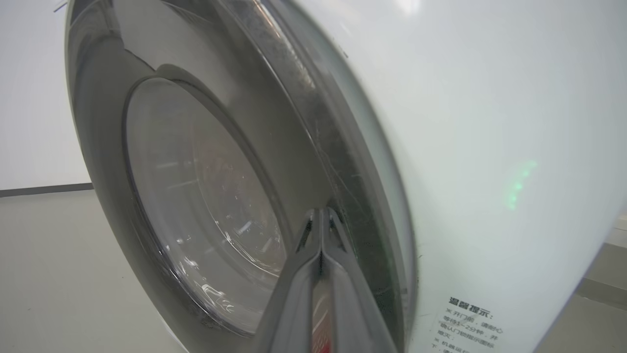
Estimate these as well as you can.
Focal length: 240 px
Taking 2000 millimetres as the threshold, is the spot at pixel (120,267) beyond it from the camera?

no

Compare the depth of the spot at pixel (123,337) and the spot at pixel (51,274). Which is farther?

spot at pixel (51,274)

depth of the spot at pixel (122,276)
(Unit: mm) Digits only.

815

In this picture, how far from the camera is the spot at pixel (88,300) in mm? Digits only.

719

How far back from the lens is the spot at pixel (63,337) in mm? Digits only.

603

